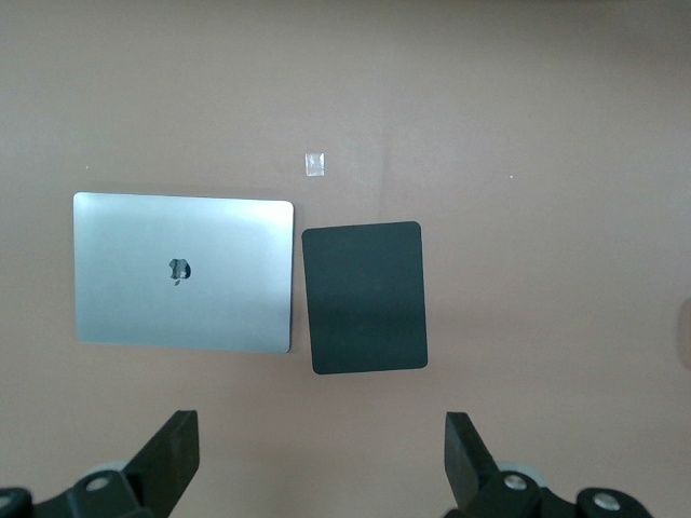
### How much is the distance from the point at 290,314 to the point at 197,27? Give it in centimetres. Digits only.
40.5

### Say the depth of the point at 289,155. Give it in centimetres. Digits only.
56.7

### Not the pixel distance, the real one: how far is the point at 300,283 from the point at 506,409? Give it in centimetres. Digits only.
34.6

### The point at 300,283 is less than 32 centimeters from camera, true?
no

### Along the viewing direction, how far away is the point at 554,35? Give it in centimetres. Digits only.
54.1

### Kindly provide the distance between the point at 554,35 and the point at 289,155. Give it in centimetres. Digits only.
38.1

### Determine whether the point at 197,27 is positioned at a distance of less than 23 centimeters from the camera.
no

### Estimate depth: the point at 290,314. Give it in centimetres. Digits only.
58.1

